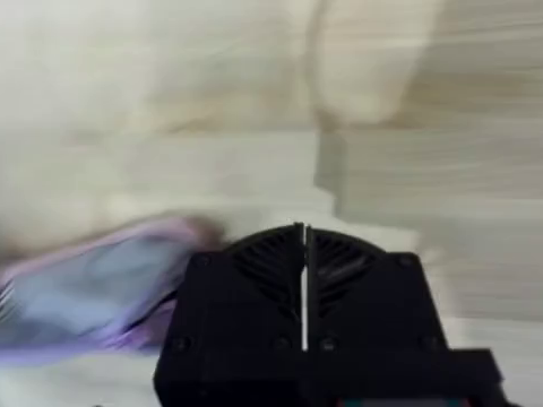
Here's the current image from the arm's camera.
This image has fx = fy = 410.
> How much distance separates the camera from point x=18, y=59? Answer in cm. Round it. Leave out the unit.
31
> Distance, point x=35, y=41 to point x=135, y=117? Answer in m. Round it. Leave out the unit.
0.08
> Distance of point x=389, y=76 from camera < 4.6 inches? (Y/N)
N
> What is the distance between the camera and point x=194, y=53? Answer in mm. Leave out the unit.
267
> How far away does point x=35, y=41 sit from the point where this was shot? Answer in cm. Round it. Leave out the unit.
30
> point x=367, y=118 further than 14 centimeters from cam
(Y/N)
Y
